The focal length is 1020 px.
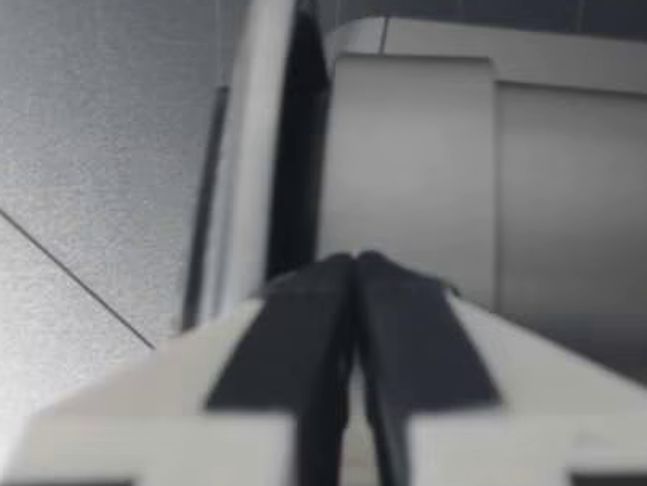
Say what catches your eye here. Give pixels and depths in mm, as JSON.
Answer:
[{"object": "silver coffee machine", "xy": [591, 221], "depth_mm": 186}]

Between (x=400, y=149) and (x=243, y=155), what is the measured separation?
3.2cm

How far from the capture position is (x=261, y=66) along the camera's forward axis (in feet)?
0.611

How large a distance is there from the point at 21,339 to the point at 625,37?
294 millimetres

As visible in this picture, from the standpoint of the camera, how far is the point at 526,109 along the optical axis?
0.650 ft

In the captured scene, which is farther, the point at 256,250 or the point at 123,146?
the point at 123,146

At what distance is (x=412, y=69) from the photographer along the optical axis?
8.00 inches

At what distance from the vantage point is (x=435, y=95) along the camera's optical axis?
0.648 ft

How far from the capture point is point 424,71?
20.3 centimetres

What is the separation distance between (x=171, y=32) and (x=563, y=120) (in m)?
0.255

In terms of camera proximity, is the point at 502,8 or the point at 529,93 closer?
the point at 529,93

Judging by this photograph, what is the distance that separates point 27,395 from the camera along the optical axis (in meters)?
0.475

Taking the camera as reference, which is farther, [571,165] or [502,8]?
[502,8]

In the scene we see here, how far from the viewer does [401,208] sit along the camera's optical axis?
183 millimetres

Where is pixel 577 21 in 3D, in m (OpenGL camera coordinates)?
(0.100, 0.087, -0.397)

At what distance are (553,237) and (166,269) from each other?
0.297 metres

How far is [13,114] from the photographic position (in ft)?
1.444

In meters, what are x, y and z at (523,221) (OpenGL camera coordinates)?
(0.036, 0.004, -0.185)
